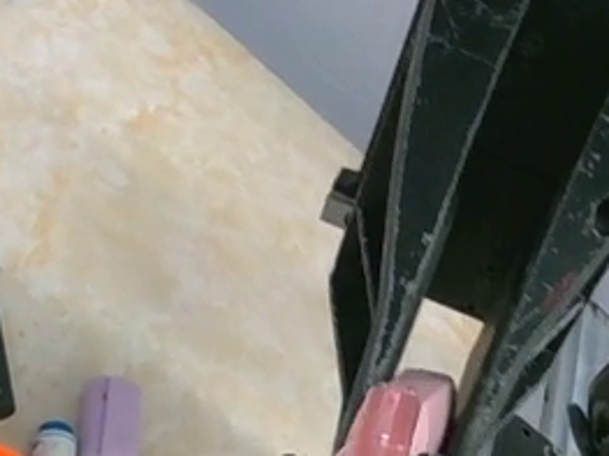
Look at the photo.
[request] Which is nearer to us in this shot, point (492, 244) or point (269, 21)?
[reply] Point (492, 244)
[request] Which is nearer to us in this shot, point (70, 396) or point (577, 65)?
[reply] Point (577, 65)
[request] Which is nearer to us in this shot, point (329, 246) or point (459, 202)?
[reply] Point (459, 202)
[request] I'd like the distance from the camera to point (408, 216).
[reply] Approximately 227mm
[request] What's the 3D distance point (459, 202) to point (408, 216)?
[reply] Approximately 39mm
